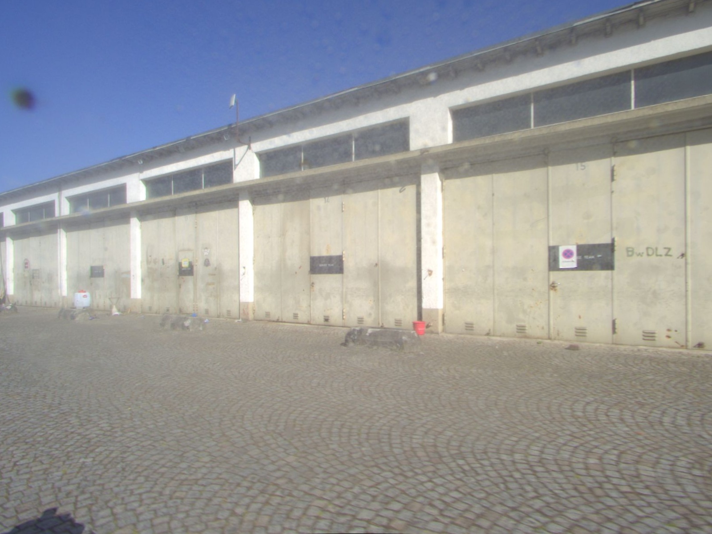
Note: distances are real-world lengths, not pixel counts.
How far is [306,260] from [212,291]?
4.05m

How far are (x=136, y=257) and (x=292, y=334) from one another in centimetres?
927

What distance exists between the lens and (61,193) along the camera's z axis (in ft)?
65.0

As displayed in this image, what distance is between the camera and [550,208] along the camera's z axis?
8502mm

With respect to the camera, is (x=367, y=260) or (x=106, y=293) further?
(x=106, y=293)

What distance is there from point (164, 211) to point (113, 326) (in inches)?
190

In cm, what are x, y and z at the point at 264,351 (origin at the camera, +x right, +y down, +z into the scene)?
(-171, 152, 814)

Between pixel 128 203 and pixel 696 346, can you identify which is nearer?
pixel 696 346

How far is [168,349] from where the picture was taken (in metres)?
8.44

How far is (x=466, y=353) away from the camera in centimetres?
755

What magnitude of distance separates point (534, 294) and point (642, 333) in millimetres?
1886

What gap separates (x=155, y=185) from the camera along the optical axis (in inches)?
633

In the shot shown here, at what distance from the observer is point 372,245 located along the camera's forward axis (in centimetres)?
1076

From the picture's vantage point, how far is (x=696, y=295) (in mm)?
7271

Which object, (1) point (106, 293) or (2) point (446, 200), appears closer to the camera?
(2) point (446, 200)

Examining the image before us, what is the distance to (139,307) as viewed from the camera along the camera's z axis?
16316 mm

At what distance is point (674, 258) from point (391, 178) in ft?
19.1

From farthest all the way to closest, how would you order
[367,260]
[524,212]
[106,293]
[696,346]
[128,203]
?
1. [106,293]
2. [128,203]
3. [367,260]
4. [524,212]
5. [696,346]

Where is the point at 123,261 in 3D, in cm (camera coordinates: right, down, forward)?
(-917, -20, 1716)

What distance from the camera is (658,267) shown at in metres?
7.57

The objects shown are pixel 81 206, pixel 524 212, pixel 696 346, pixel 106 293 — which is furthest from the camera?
pixel 81 206

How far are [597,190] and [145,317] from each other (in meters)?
13.9

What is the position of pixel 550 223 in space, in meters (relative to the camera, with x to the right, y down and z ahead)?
(3.78, -0.81, 8.51)
